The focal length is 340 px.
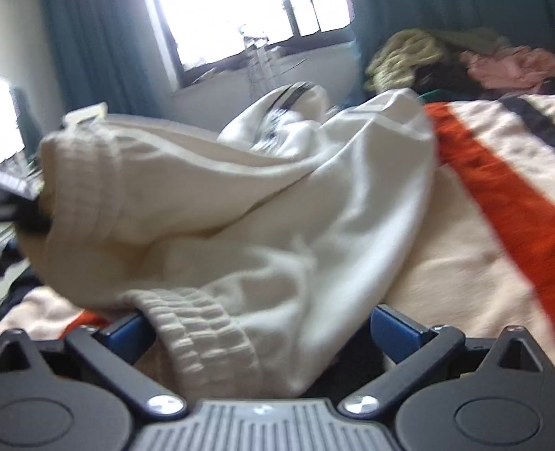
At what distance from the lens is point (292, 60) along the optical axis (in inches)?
65.99

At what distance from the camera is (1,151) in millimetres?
1311

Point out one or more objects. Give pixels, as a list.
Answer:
- cream sweatpants (259,229)
- waistband (200,333)

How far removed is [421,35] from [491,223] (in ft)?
4.843

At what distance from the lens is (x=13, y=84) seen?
4.600ft

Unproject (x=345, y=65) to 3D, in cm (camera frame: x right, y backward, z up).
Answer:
(36.7, -163.4, 85.4)

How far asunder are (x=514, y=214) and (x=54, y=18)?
2526mm

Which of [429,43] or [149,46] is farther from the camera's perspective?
[149,46]

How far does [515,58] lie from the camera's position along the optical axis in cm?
106.8

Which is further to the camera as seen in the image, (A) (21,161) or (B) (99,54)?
(B) (99,54)

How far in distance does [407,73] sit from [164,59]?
136.3 cm

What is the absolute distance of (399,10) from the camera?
138.7cm

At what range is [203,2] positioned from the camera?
169.7 centimetres

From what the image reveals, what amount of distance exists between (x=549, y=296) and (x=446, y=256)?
3.73 inches

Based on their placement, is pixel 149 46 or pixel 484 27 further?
pixel 149 46

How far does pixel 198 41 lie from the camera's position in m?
1.807

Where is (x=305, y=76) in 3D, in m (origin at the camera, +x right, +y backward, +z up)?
(0.157, -1.700, 0.809)

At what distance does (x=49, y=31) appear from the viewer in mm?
1589
